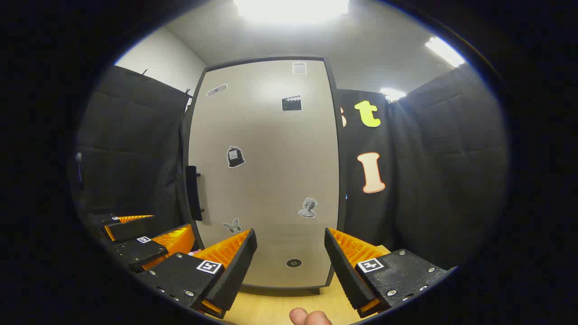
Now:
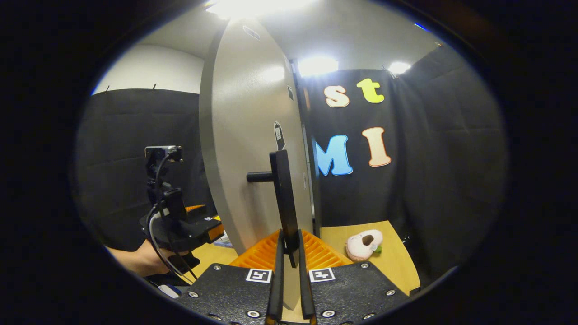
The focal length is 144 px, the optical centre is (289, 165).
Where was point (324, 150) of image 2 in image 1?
hidden
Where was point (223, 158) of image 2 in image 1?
moved
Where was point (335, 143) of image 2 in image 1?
hidden
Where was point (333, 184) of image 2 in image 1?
hidden
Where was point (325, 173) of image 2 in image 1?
hidden
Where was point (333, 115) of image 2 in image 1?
hidden
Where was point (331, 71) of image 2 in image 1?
hidden
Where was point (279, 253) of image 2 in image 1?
on the gripper
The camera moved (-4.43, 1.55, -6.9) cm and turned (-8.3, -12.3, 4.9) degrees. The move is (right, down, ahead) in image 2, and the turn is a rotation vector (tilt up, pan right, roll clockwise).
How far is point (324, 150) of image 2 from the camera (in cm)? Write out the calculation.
In image 1: hidden, so can't triangulate
Depth by eye ≈ 87.8 cm
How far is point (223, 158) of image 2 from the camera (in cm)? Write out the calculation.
In image 1: it moved, so can't triangulate
Depth by eye ≈ 10.1 cm
